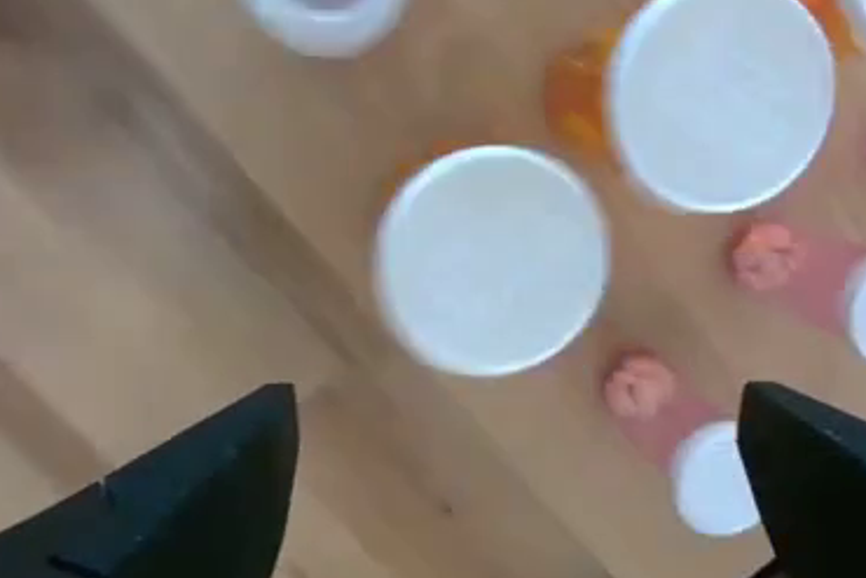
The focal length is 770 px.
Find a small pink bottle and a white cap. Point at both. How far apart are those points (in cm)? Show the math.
Small pink bottle: at (708, 455), depth ≈ 18.1 cm
White cap: at (722, 62), depth ≈ 14.3 cm
Gap across the image ≈ 8.2 cm
Depth gap = 18.1 - 14.3 = 3.8 cm
Total distance = sqrt(gap across the image^2 + depth gap^2) = sqrt(8.2^2 + 3.8^2) = 9.0 cm
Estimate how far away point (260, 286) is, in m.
0.252
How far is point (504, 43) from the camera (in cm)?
20.1
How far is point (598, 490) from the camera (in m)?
0.242
